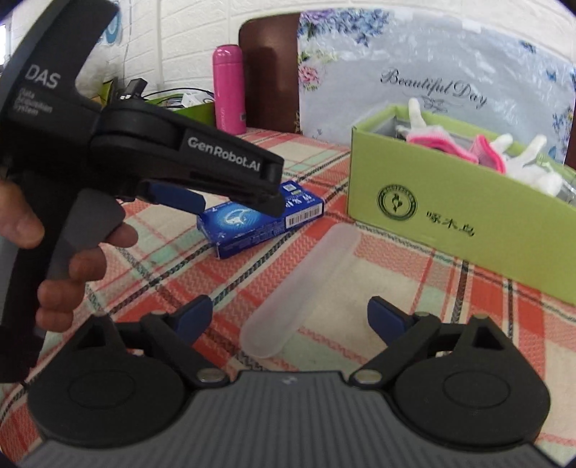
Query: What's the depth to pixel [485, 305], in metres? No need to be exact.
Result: 0.16 metres.
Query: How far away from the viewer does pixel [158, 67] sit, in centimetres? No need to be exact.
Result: 67 centimetres.
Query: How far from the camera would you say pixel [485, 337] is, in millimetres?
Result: 68 millimetres.
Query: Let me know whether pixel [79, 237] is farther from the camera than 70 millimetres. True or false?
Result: True.
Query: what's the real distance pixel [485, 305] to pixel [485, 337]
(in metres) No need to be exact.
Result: 0.12 metres.
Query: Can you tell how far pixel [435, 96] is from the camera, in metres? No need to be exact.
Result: 0.32 metres.
